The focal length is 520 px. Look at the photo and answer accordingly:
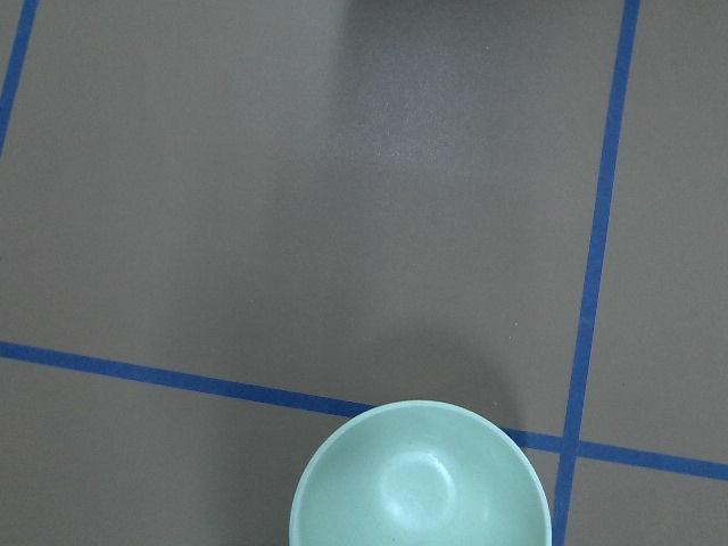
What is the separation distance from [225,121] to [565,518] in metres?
0.334

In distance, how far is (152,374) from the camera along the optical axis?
0.334 m

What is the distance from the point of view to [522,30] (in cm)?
35.2

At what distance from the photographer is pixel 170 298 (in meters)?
0.338

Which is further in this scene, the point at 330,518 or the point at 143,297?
the point at 143,297

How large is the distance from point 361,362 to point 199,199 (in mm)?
149

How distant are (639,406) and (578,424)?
0.133 ft

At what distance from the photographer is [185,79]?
0.351 m

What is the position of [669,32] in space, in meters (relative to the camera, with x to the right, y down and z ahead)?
(0.205, -0.160, 0.351)

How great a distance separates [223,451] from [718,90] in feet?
1.311

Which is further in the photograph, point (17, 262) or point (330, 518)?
point (17, 262)

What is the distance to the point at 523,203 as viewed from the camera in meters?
0.342

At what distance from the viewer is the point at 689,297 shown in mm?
335

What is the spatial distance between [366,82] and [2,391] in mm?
309

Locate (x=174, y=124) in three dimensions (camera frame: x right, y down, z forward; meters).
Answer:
(-0.126, -0.097, 0.348)

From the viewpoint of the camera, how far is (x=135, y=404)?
0.333 m

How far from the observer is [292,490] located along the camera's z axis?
0.328 meters

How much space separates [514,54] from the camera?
1.149 feet

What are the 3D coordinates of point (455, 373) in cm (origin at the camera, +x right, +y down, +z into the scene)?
(5.8, 6.5, 33.3)

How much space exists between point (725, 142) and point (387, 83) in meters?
0.226

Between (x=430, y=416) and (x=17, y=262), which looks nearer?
(x=430, y=416)
